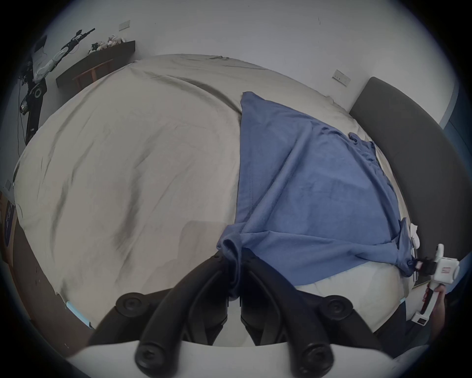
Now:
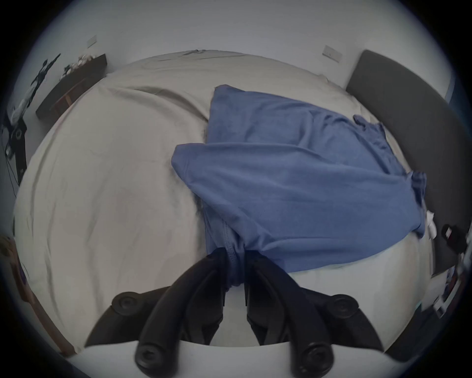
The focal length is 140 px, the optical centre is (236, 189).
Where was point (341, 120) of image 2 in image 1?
[335, 132]
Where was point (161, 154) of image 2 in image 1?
[210, 125]
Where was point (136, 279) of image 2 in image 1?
[181, 197]
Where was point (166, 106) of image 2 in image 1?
[208, 97]
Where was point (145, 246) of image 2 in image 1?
[195, 173]
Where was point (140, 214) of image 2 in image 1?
[194, 155]
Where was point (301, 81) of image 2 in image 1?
[309, 99]
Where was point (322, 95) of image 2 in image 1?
[325, 112]
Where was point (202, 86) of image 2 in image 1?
[233, 89]
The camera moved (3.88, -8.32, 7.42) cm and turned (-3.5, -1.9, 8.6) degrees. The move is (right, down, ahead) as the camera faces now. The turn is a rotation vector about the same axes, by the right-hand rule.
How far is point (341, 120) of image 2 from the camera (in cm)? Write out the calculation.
In image 1: (335, 132)
Lens distortion: too large to triangulate
Estimated depth ≈ 29.4 cm
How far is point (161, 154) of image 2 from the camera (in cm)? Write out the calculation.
In image 1: (210, 125)
Lens distortion: too large to triangulate
Estimated depth ≈ 16.6 cm
